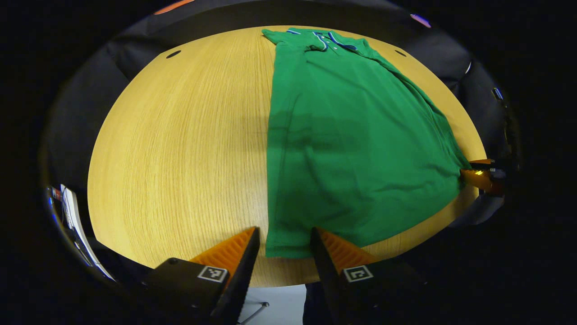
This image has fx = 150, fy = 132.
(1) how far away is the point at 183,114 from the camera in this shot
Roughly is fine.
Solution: 7 in.
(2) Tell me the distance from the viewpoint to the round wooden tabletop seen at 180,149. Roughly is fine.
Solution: 6 in.
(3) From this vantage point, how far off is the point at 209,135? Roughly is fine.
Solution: 6 in.
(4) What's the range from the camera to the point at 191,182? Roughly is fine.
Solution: 6 in.
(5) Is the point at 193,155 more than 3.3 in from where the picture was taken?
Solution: Yep.
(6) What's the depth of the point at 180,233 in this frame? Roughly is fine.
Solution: 5 in.
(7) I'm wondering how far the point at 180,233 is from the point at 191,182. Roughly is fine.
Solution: 3 in.
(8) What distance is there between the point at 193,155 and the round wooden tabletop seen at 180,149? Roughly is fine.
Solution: 1 in.
